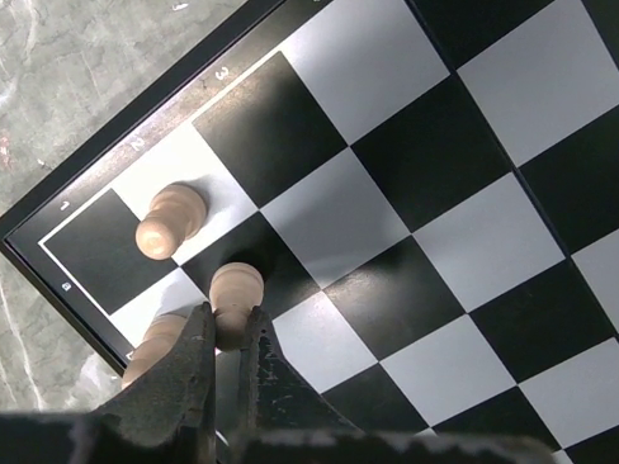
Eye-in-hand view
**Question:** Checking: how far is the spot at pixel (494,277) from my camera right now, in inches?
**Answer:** 6.5

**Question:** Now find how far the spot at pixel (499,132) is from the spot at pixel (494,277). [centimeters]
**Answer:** 4.3

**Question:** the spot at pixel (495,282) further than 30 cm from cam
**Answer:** No

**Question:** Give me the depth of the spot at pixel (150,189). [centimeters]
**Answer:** 16.0

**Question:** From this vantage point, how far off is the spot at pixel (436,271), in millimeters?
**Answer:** 166

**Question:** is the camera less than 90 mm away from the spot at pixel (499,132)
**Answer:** No

